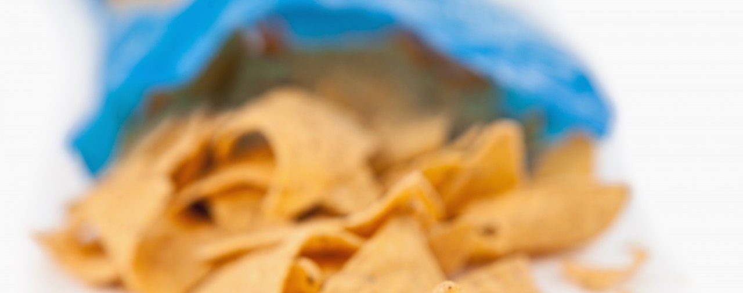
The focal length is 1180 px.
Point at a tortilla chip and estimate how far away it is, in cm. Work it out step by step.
Position in the image: (543, 216)
Opposite edges: (457, 223), (625, 199)
Size in pixels = sqrt((625 - 457)^2 + (223 - 199)^2) = 170 px
Actual size: about 5.0 cm
Distance = focal length * actual size / size in pixels = 1180 * 5.0 / 170 = 34.7 cm
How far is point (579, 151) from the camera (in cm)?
39.1
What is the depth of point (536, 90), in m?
0.399
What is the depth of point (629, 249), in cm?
35.5
